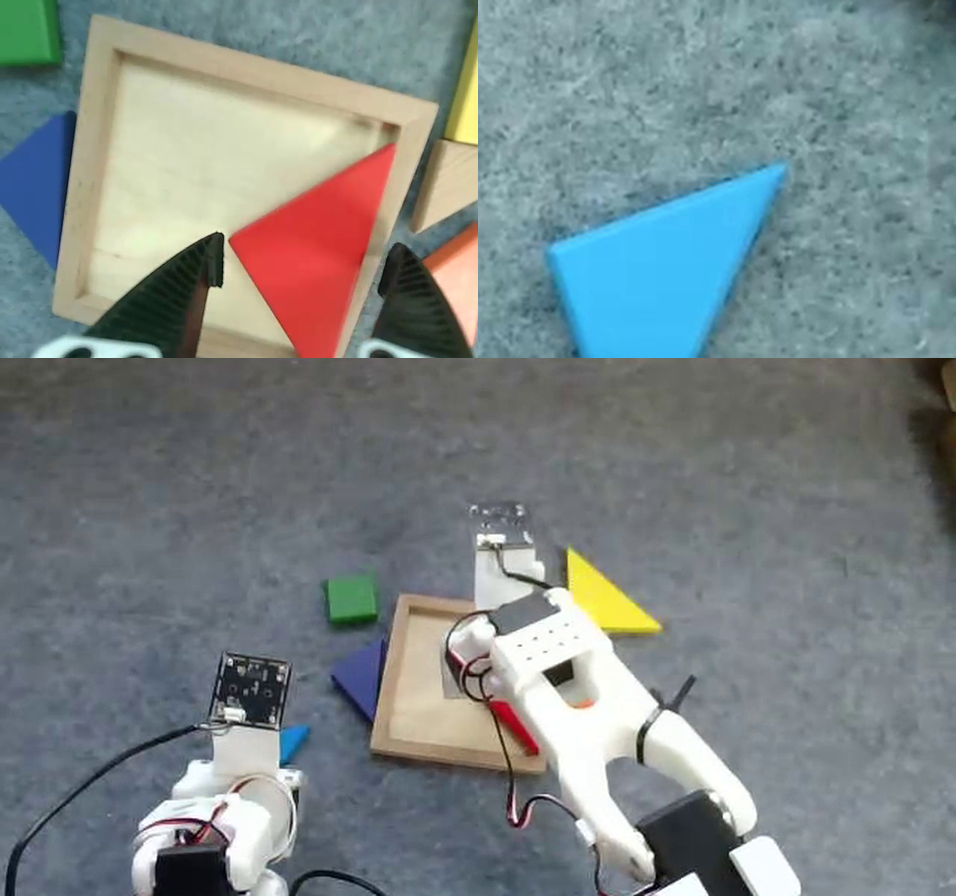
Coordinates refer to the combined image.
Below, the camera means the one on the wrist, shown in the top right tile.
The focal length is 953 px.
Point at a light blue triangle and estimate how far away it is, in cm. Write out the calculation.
Position in the image: (654, 293)
Edges: (548, 252), (709, 327)
Apparent size = √((709 - 548)² + (327 - 252)²) = 178 px
Physical size ≈ 2.4 cm
Depth = focal length × physical size / apparent size = 953 × 2.4 / 178 = 12.8 cm
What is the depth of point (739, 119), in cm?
13.6
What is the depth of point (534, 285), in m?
0.14
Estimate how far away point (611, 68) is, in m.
0.14
